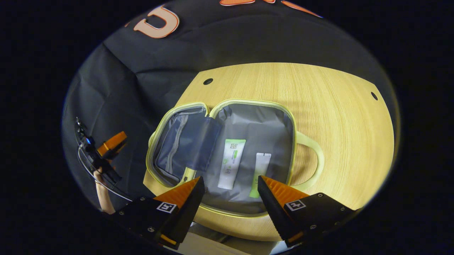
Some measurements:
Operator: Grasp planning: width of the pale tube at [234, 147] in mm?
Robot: That'd be about 44 millimetres.
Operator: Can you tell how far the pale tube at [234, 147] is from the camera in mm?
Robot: Looks like 298 millimetres.
